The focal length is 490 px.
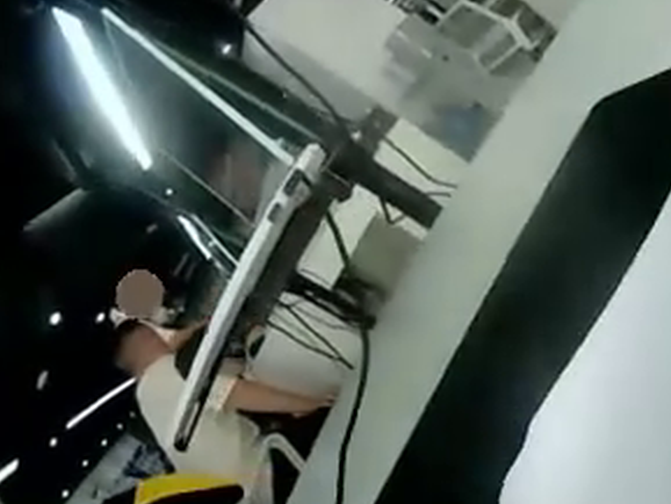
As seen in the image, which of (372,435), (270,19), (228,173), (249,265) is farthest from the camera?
(270,19)

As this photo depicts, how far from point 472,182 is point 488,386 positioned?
0.268 m

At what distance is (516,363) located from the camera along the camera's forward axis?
186mm

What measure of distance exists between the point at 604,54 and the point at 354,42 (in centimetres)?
416.1

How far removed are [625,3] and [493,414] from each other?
40.9cm

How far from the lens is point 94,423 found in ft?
16.088

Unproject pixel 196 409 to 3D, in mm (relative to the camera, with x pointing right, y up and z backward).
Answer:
(-125, -126, -395)

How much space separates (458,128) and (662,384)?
13.079 feet

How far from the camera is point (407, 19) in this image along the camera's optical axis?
342.4cm

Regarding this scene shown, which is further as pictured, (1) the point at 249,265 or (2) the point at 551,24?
(2) the point at 551,24

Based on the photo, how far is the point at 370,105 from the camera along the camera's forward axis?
165.39 inches

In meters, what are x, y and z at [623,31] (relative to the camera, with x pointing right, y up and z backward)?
(0.212, 0.192, -0.320)

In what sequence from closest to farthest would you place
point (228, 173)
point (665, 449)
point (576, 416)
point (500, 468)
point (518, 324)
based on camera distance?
point (665, 449) < point (576, 416) < point (500, 468) < point (518, 324) < point (228, 173)

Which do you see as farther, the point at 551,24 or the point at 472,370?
the point at 551,24

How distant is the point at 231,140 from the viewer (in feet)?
1.443

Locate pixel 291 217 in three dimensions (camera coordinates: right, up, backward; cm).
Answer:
(-3.6, 2.8, -39.6)

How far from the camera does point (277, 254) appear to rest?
417 millimetres

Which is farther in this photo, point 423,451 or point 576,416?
point 423,451

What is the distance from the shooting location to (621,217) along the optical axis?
0.579ft

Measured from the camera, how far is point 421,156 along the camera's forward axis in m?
1.874

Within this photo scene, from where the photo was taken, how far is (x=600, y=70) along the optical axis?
308mm

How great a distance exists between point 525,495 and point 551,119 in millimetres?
293

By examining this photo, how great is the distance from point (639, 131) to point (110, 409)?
5738 millimetres
